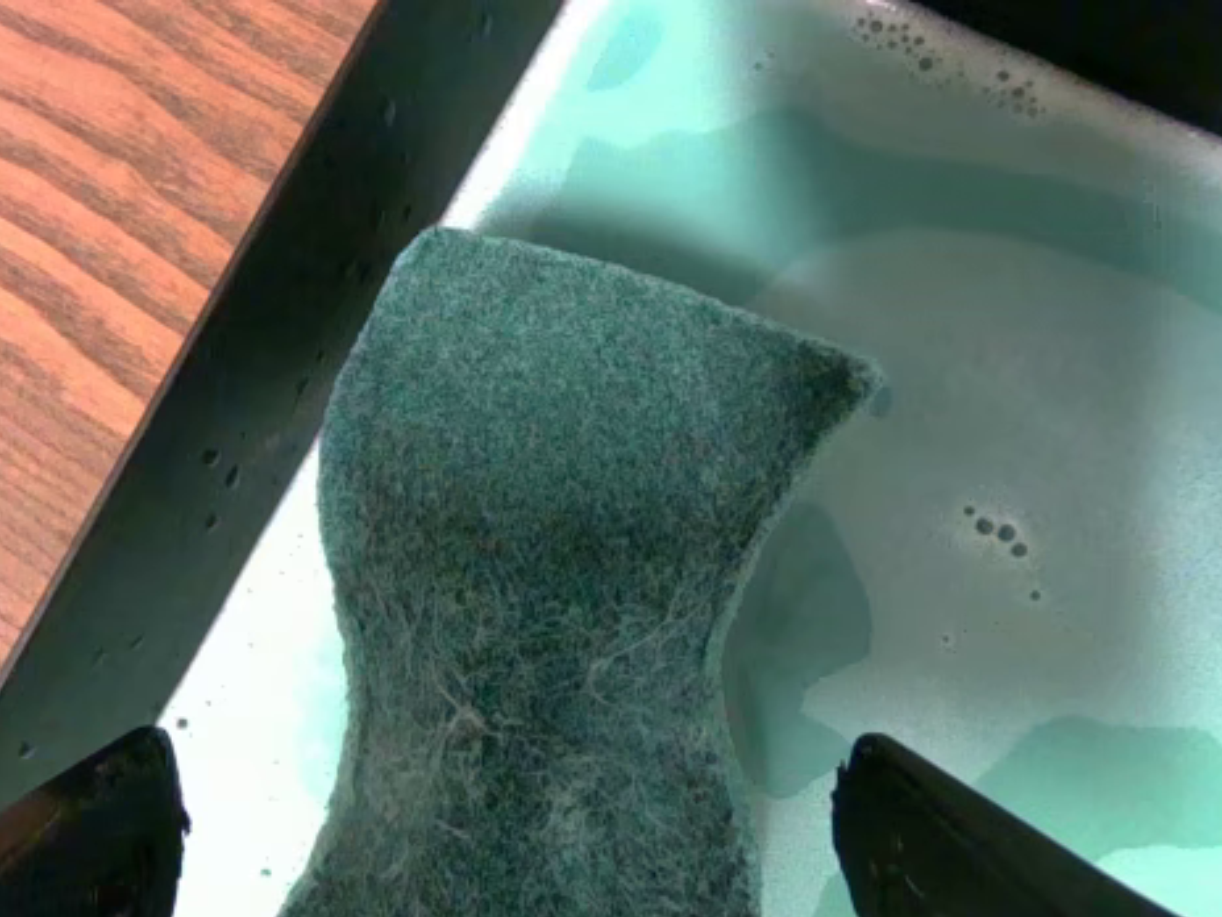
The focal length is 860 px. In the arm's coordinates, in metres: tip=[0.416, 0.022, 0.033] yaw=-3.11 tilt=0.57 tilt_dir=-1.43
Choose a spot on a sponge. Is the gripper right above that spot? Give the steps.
Sponge: pixel (583, 420)
Where the gripper would land: (504, 768)
Gap right in the image ~ 0.009 m
Gap up in the image ~ 0.042 m
Image right, in the arm's axes = (cos(yaw), sin(yaw)) = (cos(-3.11), sin(-3.11)) = (-1.000, -0.032)
Image up, in the arm's axes = (-sin(yaw), cos(yaw)) = (0.032, -1.000)
Move = gap right * image right + gap up * image up = 0.009 * (-1.000, -0.032) + 0.042 * (0.032, -1.000) = (-0.008, -0.042) m
Target = tip + move = (0.416, 0.022) + (-0.008, -0.042) = (0.408, -0.020) m
Length of the move = sqrt((-0.008)**2 + (-0.042)**2) = 0.043 m
Lined up (within 0.02 m)? 0.043 >= 0.02, so no
